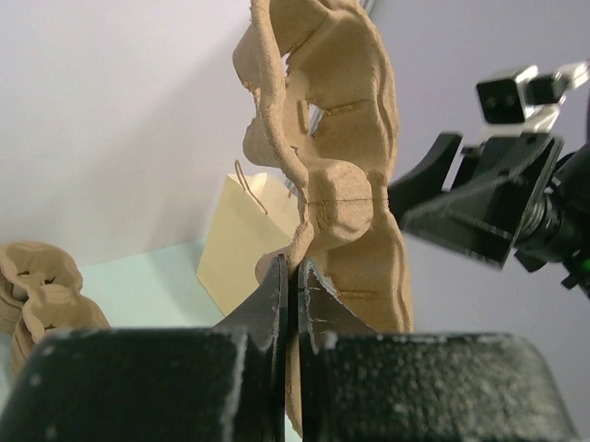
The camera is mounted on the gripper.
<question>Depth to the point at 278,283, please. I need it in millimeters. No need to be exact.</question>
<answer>112 millimeters.</answer>
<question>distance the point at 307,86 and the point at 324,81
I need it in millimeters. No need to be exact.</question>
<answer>9 millimeters.</answer>
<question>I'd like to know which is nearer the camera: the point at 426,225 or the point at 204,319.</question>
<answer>The point at 426,225.</answer>
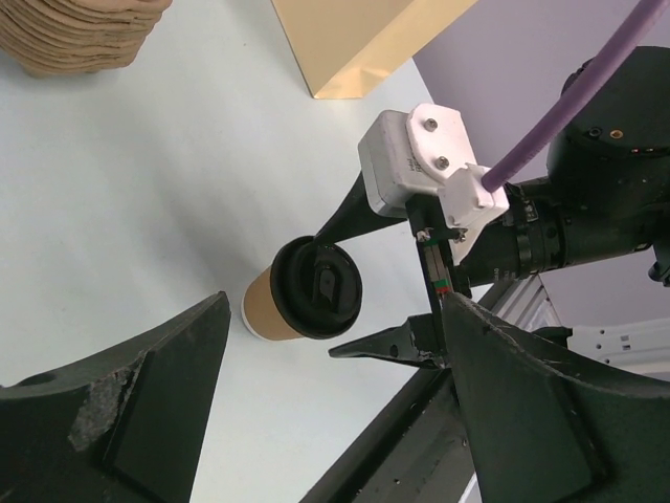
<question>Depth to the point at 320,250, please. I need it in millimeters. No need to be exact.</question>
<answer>342 millimeters.</answer>
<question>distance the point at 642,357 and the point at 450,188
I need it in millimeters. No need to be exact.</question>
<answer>427 millimeters.</answer>
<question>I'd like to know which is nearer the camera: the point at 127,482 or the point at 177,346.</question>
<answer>The point at 127,482.</answer>
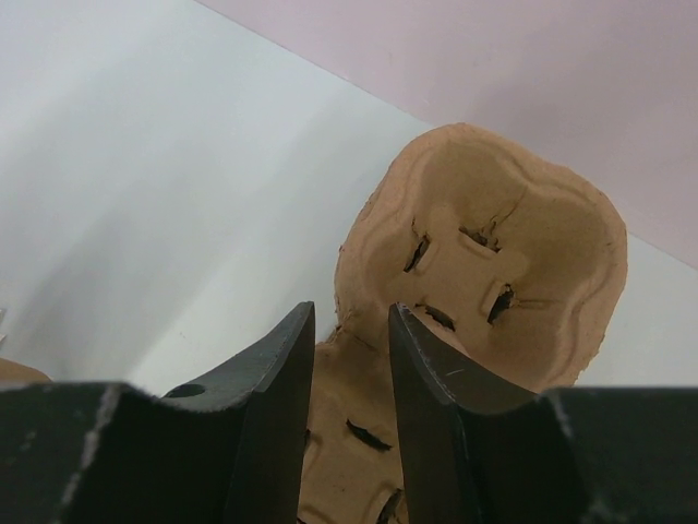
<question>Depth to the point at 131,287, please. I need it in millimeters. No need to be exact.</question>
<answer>293 millimeters.</answer>
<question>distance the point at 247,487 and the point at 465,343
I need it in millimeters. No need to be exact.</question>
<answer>147 millimeters.</answer>
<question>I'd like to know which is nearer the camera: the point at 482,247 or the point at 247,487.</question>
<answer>The point at 247,487.</answer>
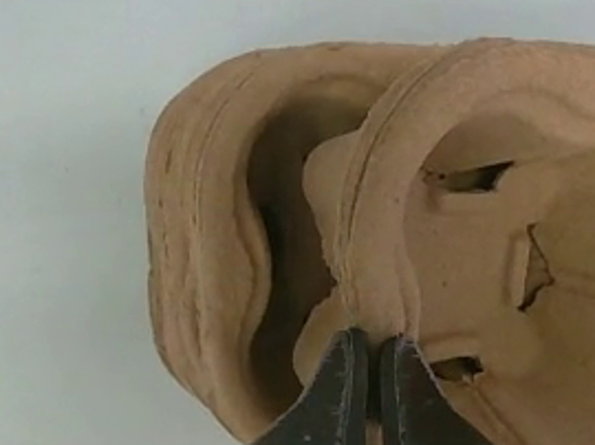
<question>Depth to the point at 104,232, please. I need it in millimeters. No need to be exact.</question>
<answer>280 millimeters.</answer>
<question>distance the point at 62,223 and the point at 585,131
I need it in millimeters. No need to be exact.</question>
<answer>167 millimeters.</answer>
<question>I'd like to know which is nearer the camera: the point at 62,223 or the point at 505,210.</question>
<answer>The point at 505,210.</answer>
